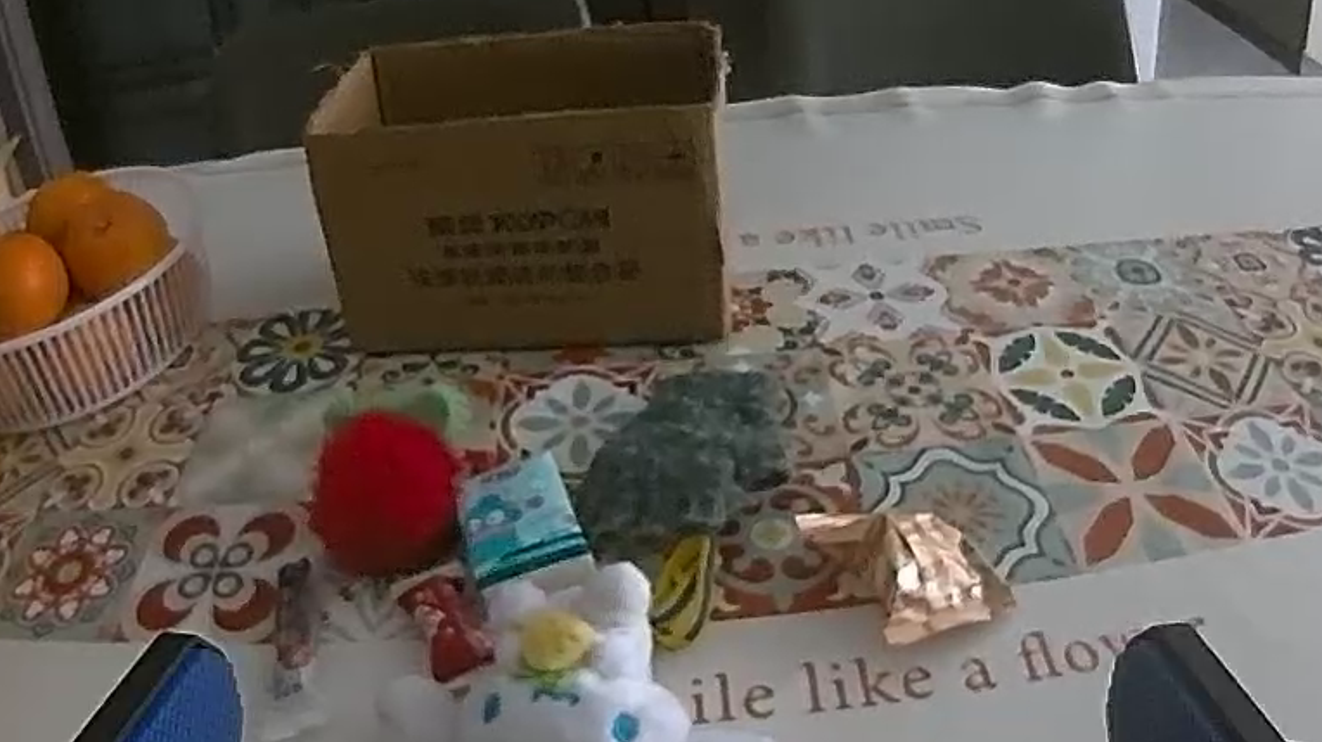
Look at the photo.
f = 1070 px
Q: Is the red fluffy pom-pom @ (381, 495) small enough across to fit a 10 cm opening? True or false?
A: true
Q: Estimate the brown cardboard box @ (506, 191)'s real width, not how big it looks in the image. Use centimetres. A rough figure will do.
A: 22 cm
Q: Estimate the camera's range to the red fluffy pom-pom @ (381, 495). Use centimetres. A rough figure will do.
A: 47 cm
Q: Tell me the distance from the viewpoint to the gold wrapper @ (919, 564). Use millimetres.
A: 431 mm
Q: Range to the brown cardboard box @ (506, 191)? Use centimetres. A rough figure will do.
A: 57 cm
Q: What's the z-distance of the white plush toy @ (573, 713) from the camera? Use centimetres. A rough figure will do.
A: 35 cm
